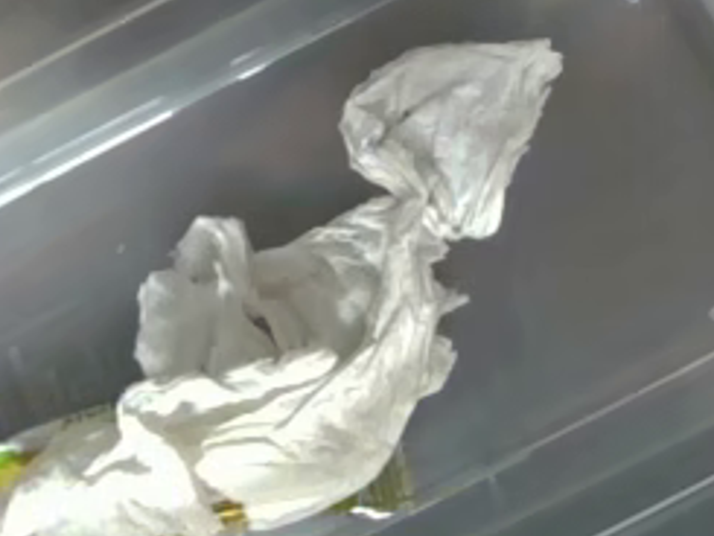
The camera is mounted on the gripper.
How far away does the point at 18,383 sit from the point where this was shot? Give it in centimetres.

24.4 centimetres.

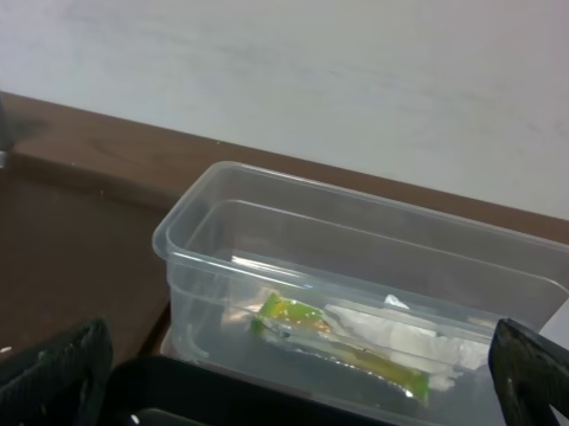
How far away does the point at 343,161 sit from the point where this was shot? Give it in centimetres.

60.7 centimetres.

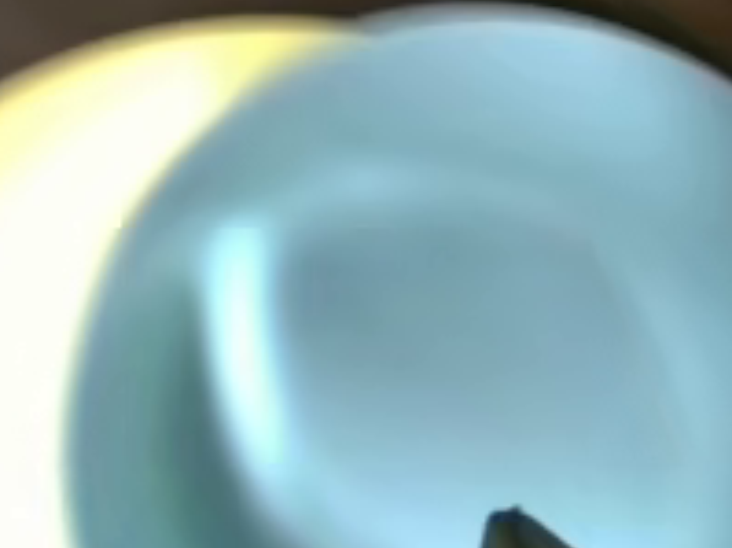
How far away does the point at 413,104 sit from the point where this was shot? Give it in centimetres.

17.4 centimetres.

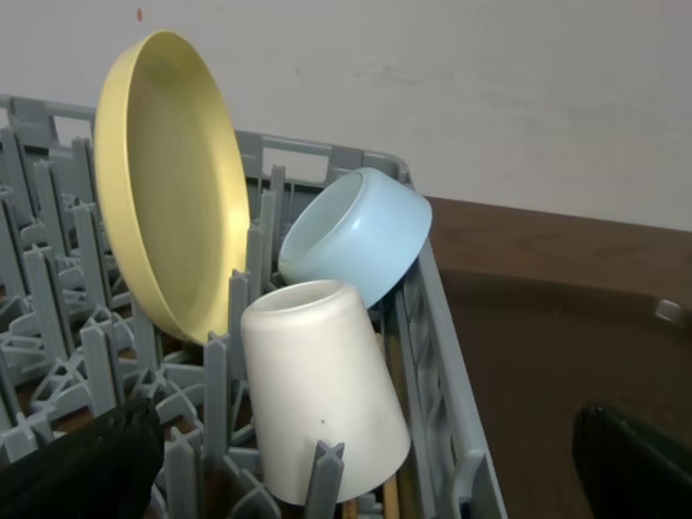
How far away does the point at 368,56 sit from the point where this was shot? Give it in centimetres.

53.8 centimetres.

